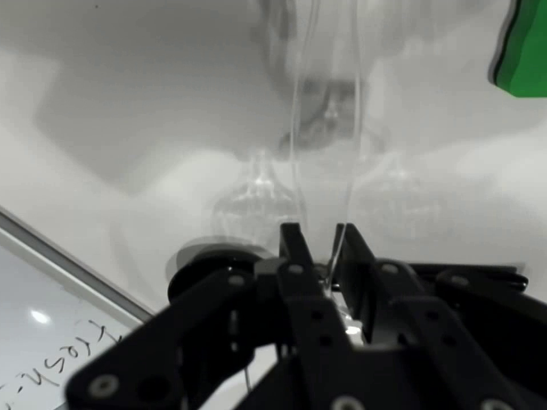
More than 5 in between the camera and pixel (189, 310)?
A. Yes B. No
B.
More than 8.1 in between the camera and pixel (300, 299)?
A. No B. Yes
A.
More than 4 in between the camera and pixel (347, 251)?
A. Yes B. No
A.
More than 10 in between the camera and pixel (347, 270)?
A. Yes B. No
B.
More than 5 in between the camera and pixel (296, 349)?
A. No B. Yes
A.
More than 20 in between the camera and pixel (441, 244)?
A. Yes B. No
B.
